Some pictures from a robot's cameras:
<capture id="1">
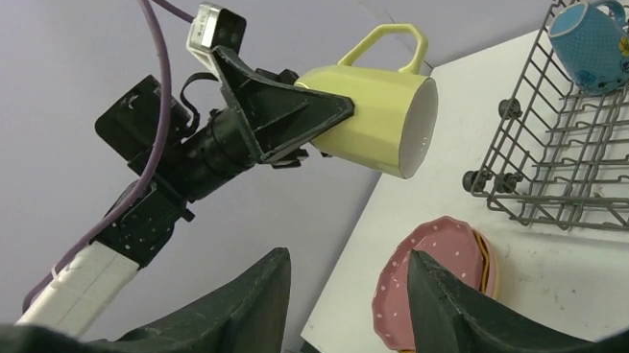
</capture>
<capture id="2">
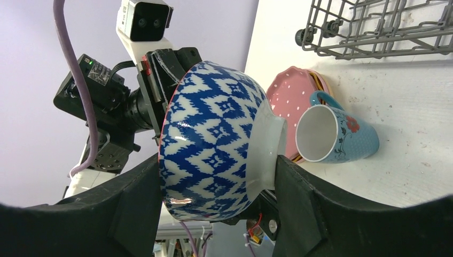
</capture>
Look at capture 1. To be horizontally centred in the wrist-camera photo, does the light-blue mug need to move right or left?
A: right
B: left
B
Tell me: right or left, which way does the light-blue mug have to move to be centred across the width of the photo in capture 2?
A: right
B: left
B
